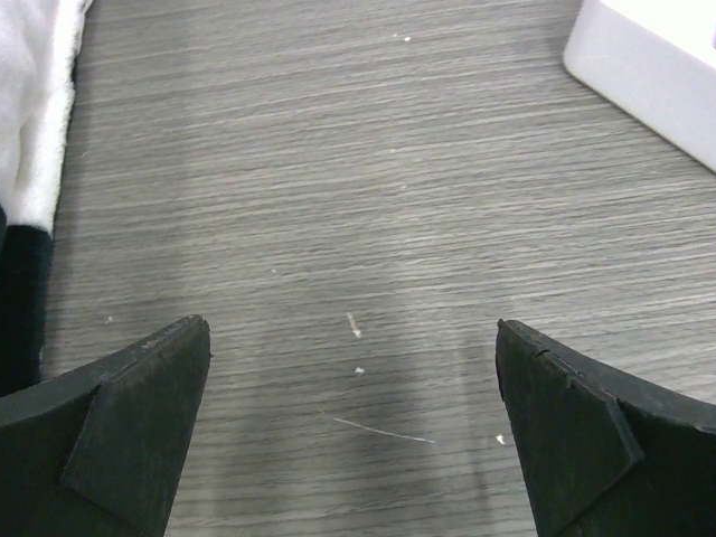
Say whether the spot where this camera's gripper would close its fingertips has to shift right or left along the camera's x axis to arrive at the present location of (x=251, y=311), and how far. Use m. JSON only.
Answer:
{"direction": "left", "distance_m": 0.041}

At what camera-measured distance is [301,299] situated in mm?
192

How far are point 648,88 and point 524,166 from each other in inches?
2.19

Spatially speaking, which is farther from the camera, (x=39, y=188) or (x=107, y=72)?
(x=107, y=72)

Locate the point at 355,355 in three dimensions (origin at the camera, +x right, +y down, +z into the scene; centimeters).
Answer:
(-0.1, 3.3, 18.3)

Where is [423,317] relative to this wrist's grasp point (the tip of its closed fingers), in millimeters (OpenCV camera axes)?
(27, 0, 37)

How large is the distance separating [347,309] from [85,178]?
0.138 m

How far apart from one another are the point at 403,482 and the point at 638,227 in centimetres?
13.4

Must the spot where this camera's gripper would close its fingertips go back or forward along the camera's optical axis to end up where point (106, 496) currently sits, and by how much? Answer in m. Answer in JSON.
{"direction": "back", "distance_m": 0.061}

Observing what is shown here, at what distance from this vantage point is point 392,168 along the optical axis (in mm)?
211

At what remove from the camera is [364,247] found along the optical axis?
198mm

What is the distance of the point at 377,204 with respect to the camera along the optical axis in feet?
0.672

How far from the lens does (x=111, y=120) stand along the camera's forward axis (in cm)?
23.3

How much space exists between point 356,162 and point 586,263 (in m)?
0.104

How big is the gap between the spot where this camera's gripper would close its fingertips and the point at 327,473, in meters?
0.057

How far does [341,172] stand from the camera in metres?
0.212

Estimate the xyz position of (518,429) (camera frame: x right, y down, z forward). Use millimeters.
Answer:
(43, 43, 128)

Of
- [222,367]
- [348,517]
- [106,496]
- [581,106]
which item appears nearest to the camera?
[106,496]

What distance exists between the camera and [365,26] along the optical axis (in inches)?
9.49

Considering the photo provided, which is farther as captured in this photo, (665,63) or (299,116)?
(299,116)

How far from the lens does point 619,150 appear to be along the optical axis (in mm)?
204

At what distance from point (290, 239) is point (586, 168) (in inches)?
5.05

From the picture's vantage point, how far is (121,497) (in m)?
0.094

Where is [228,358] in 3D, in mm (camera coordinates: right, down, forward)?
(-50, 35, 187)

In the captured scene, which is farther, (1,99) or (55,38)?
(55,38)

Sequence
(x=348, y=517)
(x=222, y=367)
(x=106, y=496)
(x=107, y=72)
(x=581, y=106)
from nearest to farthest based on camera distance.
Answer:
(x=106, y=496), (x=348, y=517), (x=222, y=367), (x=581, y=106), (x=107, y=72)
